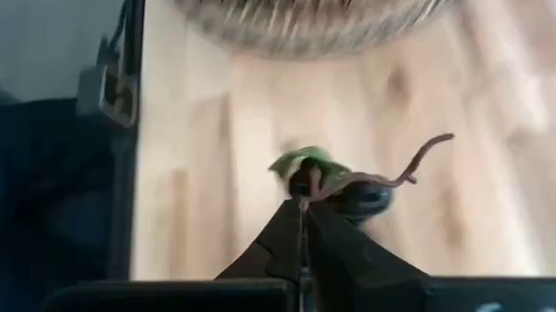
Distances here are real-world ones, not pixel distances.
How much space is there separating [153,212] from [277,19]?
0.726 ft

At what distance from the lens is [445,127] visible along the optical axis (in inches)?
10.55

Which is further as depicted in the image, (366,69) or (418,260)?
(366,69)

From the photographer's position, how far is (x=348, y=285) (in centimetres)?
6.0

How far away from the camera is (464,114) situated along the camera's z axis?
0.269m

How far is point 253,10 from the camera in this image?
331mm

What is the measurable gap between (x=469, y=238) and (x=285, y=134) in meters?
0.166

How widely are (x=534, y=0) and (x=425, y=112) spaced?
150 millimetres

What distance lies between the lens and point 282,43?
1.031ft

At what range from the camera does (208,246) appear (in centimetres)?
26.7

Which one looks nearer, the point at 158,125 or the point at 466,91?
the point at 466,91

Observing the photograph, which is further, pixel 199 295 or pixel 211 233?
pixel 211 233

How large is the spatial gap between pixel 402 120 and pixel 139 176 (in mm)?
239

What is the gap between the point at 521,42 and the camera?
281mm

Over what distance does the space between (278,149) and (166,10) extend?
0.696 feet

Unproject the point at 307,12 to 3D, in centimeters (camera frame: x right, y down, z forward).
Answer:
(3.0, -14.4, 32.1)

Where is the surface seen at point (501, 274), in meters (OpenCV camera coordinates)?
(0.160, 0.085, 0.230)

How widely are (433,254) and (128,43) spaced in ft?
1.147

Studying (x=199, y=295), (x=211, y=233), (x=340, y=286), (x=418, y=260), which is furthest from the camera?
(x=211, y=233)

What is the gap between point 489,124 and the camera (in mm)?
263

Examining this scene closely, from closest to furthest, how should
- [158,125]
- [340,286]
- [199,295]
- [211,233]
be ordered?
[199,295] → [340,286] → [211,233] → [158,125]

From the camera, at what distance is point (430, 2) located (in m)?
0.302

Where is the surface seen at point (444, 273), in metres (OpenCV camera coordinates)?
(0.122, 0.086, 0.235)
